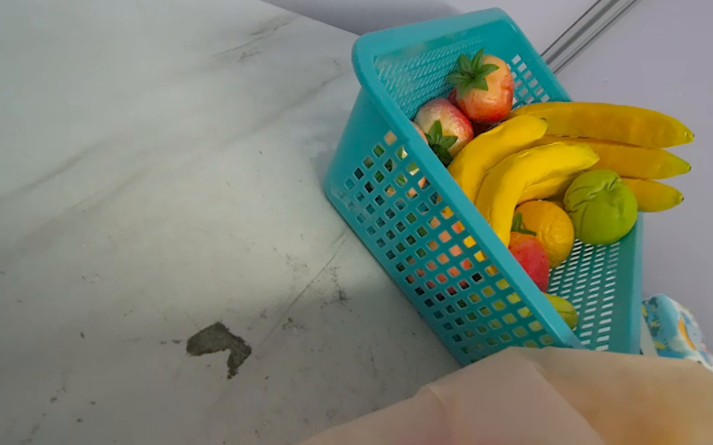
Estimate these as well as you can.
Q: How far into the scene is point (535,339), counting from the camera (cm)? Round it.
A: I'd say 27 cm.
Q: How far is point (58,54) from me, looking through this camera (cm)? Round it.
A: It's roughly 28 cm from the lens.
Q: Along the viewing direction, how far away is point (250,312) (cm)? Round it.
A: 27 cm or so.
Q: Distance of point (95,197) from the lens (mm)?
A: That's 250 mm.
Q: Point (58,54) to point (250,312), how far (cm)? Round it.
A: I'd say 17 cm.
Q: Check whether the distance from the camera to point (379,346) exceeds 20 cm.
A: Yes
